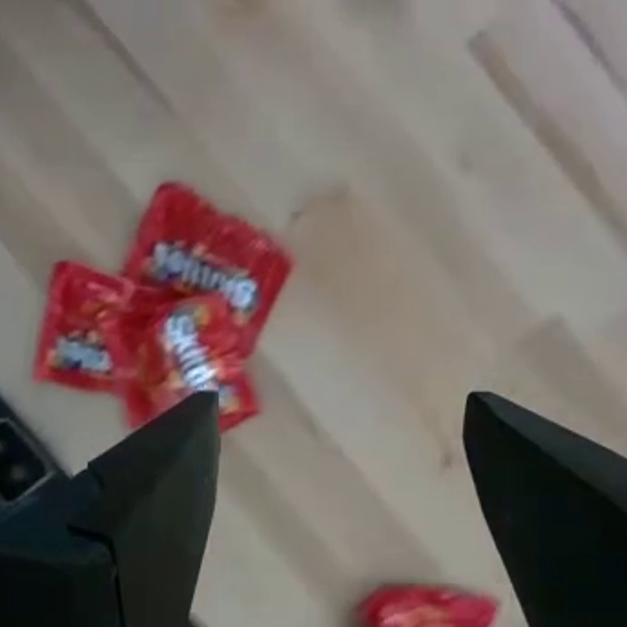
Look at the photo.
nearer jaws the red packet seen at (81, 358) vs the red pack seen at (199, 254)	The red pack
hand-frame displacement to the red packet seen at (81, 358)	13.3 cm left, 7.6 cm down, 20.3 cm forward
